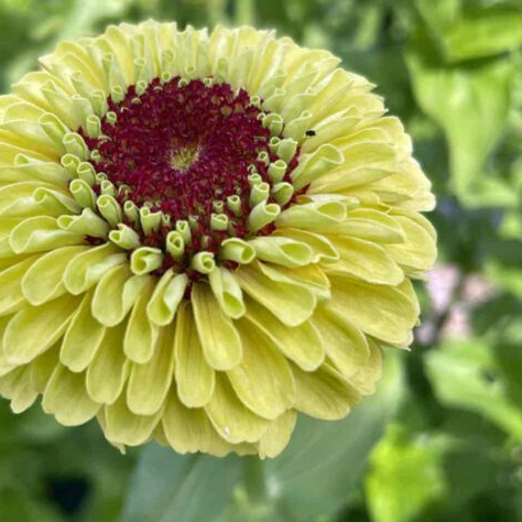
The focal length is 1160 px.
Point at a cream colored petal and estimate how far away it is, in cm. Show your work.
Pixel: (191, 361)
Edge pixels: (183, 303), (197, 406)
Size in the image = √((197 - 183)² + (406 - 303)²) = 104 px
Actual size ≈ 1.3 cm
Depth = focal length · actual size / size in the image = 1160 · 1.3 / 104 = 14.5 cm
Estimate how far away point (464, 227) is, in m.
0.275
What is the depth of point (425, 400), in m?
0.277
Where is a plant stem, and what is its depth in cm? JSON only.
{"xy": [254, 478], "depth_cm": 18.7}
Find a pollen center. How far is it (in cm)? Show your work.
Pixel: (182, 147)
Edge pixels: (96, 158), (270, 136)
Size in the image = √((270 - 96)² + (158 - 136)²) = 175 px
Actual size ≈ 2.5 cm
Depth = focal length · actual size / size in the image = 1160 · 2.5 / 175 = 16.6 cm
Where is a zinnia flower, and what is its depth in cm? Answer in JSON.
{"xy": [188, 238], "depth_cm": 15.4}
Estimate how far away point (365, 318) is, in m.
0.152
